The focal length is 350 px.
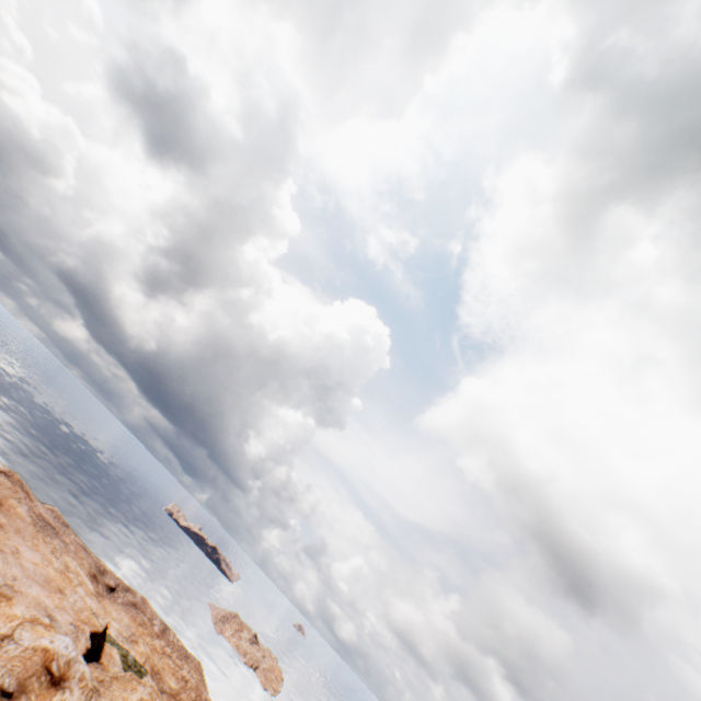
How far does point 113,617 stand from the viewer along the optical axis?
1374 inches

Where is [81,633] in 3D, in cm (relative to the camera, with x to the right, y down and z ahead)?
(-1895, 1996, 2470)

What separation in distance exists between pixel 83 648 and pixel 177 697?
742 inches

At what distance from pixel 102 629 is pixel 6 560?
9.81 metres

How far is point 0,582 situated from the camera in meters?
20.8

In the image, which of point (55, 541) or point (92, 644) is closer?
point (92, 644)

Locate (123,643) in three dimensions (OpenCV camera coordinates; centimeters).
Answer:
(-2168, 2795, 3344)

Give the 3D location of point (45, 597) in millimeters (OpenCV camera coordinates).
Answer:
(-20656, 16725, 23734)

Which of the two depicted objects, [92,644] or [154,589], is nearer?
[92,644]

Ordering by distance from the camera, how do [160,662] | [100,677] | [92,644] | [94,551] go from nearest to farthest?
[100,677], [92,644], [160,662], [94,551]

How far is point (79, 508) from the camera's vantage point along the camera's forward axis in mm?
75188

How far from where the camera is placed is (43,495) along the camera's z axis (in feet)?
214

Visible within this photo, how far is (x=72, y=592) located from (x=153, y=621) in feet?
60.5

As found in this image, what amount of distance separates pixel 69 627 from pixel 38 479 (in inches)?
2470

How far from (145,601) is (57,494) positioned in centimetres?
4575

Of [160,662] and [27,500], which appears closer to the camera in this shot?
[27,500]

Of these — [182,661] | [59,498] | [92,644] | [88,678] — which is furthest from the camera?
[59,498]

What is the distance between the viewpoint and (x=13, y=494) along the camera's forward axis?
27.9m

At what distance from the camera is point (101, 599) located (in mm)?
35031

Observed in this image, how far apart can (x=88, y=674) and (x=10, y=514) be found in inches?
547

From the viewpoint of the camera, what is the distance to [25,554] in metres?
25.1

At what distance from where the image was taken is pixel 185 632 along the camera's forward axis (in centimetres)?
7138

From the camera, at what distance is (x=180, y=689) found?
37.1 metres
